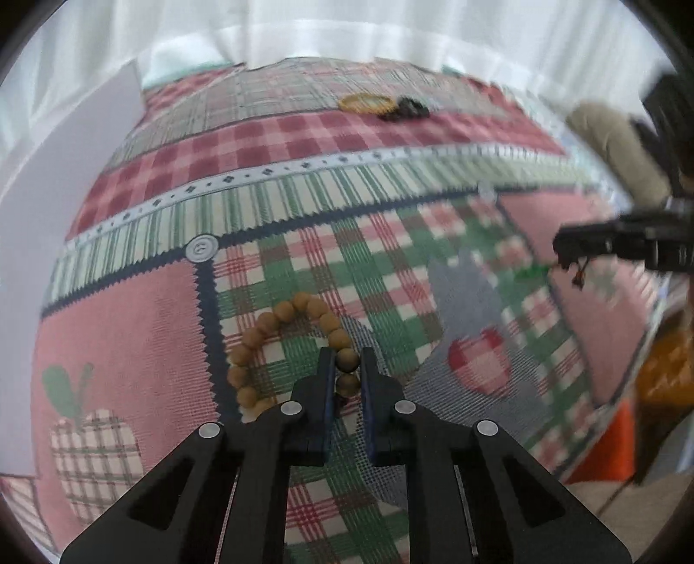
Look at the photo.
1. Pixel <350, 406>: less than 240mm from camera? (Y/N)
Y
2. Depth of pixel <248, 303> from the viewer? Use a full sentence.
The camera is separated from pixel <248, 303> by 146mm.
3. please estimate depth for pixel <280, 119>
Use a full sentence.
The scene depth at pixel <280, 119> is 239mm.
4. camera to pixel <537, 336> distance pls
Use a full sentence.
Along the camera's viewing axis, pixel <537, 336> is 153mm out.
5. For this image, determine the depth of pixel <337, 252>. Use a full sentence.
From the viewpoint of this photo, pixel <337, 252> is 168mm away.
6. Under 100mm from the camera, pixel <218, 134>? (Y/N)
N
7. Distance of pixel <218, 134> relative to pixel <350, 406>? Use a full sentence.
Measured point to point, pixel <350, 406> and pixel <218, 134> are 271mm apart.
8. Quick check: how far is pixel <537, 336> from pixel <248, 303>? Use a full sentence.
Measured point to point, pixel <537, 336> and pixel <248, 303> are 195mm apart.
